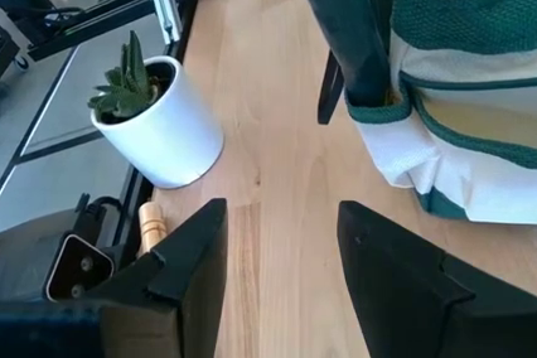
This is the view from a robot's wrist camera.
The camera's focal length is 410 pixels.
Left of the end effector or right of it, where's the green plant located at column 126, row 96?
left
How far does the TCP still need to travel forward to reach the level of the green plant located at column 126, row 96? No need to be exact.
18 cm
